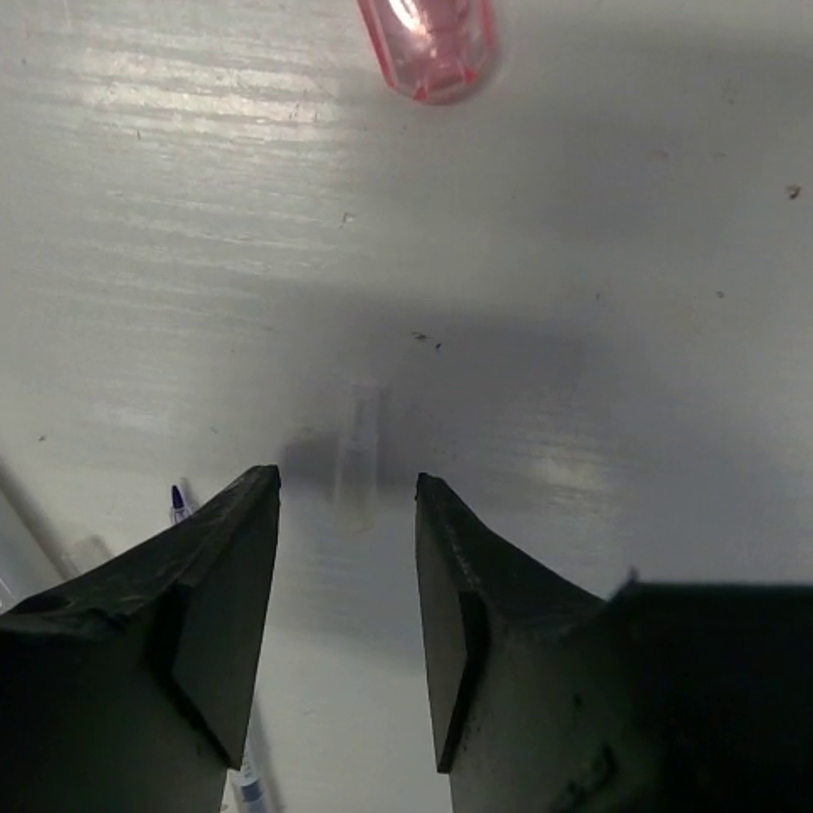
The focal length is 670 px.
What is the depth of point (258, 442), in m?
0.156
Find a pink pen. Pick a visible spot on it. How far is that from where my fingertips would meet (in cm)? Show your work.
Where the fingertips would meet: pixel (342, 487), depth ≈ 14.9 cm
Pink pen: pixel (429, 34), depth ≈ 11.5 cm
Ahead = object depth - fingertip depth = 11.5 - 14.9 = -3.4 cm
Right of the fingertips ≈ 1.7 cm
Down from the fingertips ≈ -8.3 cm
Distance = sqrt(ahead^2 + right^2 + down^2) = sqrt((-3.4)^2 + 1.7^2 + (-8.3)^2) = 9.1 cm
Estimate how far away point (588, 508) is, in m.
0.158
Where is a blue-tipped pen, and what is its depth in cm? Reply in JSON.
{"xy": [178, 500], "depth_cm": 16.2}
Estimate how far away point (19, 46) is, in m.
0.127
